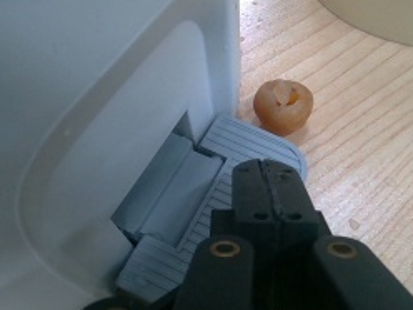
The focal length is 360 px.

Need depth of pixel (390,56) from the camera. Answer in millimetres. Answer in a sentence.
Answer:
Seen from the camera, pixel (390,56) lies at a depth of 161 mm.
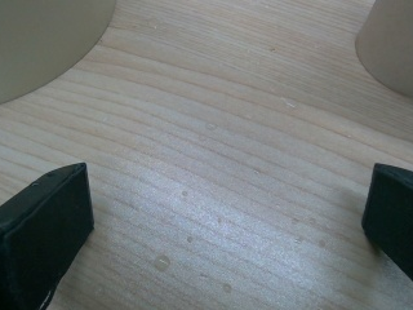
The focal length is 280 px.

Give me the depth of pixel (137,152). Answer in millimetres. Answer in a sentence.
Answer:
Pixel (137,152) sits 108 mm from the camera.
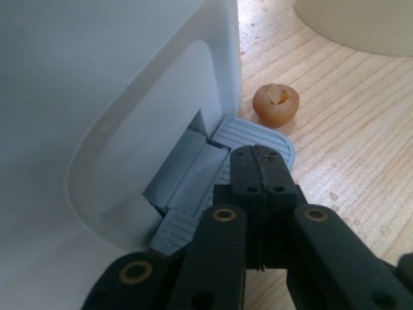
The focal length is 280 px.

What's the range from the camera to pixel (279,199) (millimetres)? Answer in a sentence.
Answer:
The estimated depth of pixel (279,199) from the camera is 75 mm.
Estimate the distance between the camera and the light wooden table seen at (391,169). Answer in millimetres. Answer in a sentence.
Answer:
The depth of the light wooden table seen at (391,169) is 117 mm.
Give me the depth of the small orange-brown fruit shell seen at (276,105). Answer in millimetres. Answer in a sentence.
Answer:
The picture puts the small orange-brown fruit shell seen at (276,105) at a depth of 130 mm.
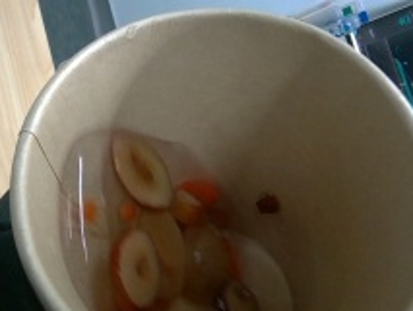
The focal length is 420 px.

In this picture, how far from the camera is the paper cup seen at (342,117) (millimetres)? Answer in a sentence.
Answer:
From where the picture was taken, the paper cup seen at (342,117) is about 92 mm away.
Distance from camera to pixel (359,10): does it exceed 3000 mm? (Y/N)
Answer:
N.
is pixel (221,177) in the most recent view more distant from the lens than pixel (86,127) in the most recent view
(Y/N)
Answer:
Y.
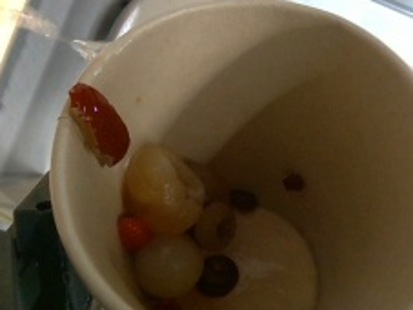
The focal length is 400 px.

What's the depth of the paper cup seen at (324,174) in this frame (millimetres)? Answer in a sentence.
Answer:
In camera coordinates, the paper cup seen at (324,174) has a depth of 116 mm.
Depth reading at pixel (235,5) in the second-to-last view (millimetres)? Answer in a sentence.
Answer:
Pixel (235,5) in the second-to-last view appears at a camera distance of 1474 mm.
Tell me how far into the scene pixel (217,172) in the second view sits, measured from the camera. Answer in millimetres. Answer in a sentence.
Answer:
Pixel (217,172) in the second view is at a depth of 105 mm.
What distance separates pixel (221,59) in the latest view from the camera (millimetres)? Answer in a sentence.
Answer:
Pixel (221,59) in the latest view is at a depth of 98 mm.
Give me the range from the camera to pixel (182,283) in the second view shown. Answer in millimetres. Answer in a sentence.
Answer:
Measured from the camera, pixel (182,283) in the second view shown is 88 mm away.
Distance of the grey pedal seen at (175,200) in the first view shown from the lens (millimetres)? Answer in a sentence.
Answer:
From the lens, the grey pedal seen at (175,200) in the first view shown is about 109 mm away.
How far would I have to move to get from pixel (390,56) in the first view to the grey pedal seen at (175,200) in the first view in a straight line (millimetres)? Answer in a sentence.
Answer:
Measured in 3D, the distance from pixel (390,56) in the first view to the grey pedal seen at (175,200) in the first view is 121 mm.
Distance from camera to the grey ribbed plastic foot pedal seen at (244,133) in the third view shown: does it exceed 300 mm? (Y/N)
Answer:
N.
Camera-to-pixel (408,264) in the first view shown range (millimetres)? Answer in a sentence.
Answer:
The distance from the camera to pixel (408,264) in the first view shown is 109 mm.
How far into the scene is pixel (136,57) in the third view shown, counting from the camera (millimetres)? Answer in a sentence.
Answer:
Pixel (136,57) in the third view shown is at a depth of 71 mm.
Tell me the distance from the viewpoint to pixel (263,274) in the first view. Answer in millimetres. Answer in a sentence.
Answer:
The z-distance from the camera to pixel (263,274) in the first view is 77 mm.
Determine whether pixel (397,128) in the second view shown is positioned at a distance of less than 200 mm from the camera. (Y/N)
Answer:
Y.
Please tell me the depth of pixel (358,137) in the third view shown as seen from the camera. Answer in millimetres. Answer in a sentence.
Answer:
The depth of pixel (358,137) in the third view shown is 129 mm.
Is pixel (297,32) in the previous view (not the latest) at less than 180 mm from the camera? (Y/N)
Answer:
Y.
